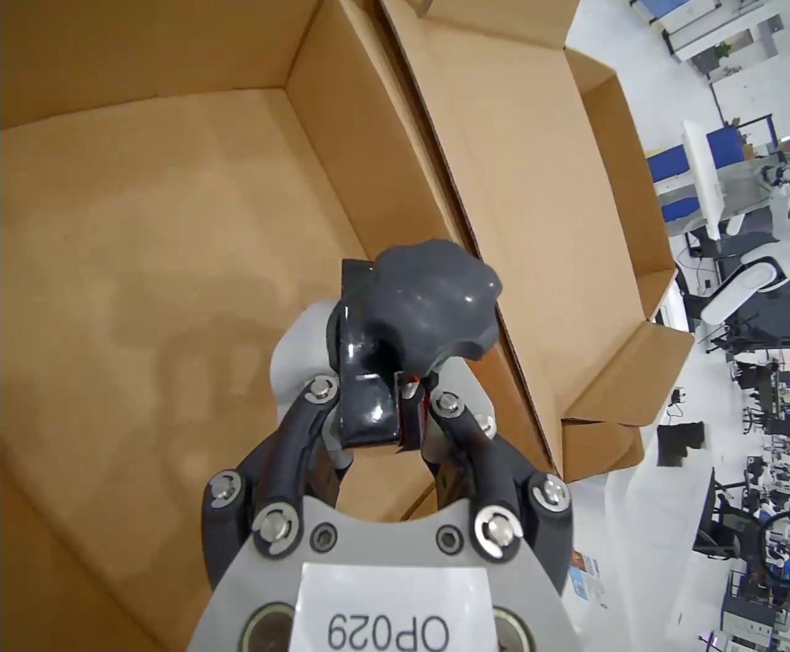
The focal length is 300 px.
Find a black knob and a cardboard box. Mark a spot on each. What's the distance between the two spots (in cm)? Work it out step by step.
Black knob: pixel (432, 299), depth ~ 6.8 cm
Cardboard box: pixel (199, 162), depth ~ 15.1 cm
Gap in the image plane ~ 13.6 cm
Depth gap = 15.1 - 6.8 = 8.3 cm
Total distance = sqrt(gap in the image plane**2 + depth gap**2) = sqrt(13.6**2 + 8.3**2) = 15.9 cm
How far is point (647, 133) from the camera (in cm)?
310.3
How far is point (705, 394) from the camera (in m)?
3.207
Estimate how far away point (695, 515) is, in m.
0.302
